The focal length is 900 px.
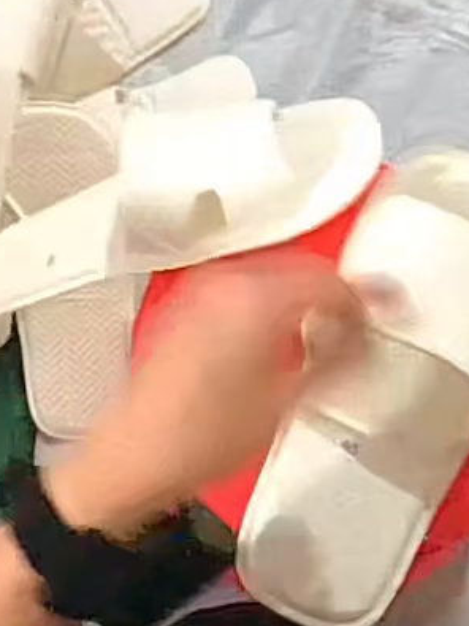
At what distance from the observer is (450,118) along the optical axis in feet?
2.803

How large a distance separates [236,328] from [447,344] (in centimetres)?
17.0

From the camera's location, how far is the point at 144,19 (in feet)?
2.881

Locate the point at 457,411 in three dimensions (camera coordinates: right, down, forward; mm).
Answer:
(117, 52, 479)

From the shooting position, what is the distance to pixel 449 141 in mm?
839

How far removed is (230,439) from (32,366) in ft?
1.435

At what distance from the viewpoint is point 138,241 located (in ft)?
1.698

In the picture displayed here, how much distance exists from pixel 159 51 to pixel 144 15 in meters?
0.041

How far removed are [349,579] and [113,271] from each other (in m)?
0.222

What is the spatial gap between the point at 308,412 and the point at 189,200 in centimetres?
13.6

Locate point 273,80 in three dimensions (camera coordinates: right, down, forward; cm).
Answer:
(3.6, -22.1, 87.0)

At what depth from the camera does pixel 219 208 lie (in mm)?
502

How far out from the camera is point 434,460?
485 mm

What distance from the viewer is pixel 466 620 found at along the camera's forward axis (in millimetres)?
727

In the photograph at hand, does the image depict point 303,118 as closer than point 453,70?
Yes

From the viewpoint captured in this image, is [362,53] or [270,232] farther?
[362,53]

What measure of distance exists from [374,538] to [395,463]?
4.3 cm

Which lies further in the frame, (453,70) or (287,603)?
(453,70)

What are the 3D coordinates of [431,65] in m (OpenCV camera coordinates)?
(0.186, -0.233, 0.870)

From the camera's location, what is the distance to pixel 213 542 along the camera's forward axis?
375 millimetres

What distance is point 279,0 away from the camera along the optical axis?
887mm
